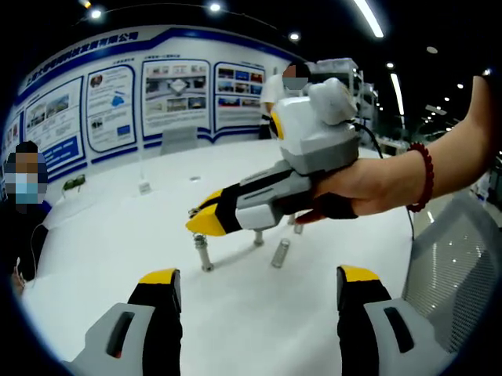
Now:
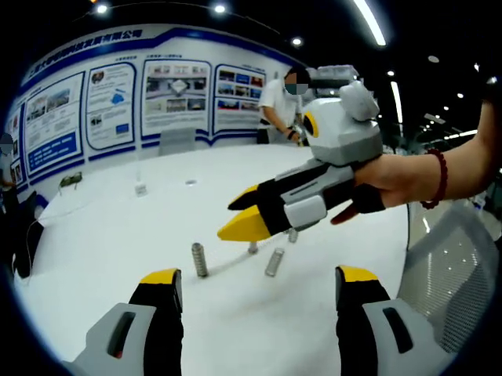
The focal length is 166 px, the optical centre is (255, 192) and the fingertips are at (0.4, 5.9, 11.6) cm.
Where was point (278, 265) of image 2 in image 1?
[284, 256]
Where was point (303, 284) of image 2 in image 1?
[308, 275]
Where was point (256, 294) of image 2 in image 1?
[261, 285]
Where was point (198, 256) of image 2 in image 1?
[201, 250]
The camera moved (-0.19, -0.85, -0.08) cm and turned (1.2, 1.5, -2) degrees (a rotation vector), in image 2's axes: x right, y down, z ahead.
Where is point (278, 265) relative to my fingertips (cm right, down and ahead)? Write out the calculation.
Same point in image 1: (284, 256)
Lens distortion: small
Corrected for the turn = (284, 256) rotated by (-1.2, -1.5, 2) degrees = (277, 261)
Disparity in y = 261 - 265 = -4 px, too small to triangulate
Estimated depth: about 23.0 cm
Right of the camera: about 3.4 cm
Down from the camera: about 11.0 cm
From the fingertips = (right, down, depth) - fingertips = (3.4, 11.0, 23.0) - (0.4, 5.9, 11.6) = (3.0, 5.1, 11.4) cm
If I closed now, would that point be between the fingertips? no
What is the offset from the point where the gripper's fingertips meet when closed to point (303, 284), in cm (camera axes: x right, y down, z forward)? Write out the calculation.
Same point in image 1: (308, 275)
Lens distortion: too large to triangulate
Estimated depth: about 19.8 cm
Right of the camera: about 6.6 cm
Down from the camera: about 12.8 cm
From the fingertips = (right, down, depth) - fingertips = (6.6, 12.8, 19.8) - (0.4, 5.9, 11.6) = (6.2, 6.9, 8.2) cm
If I closed now, would that point be between the fingertips? no
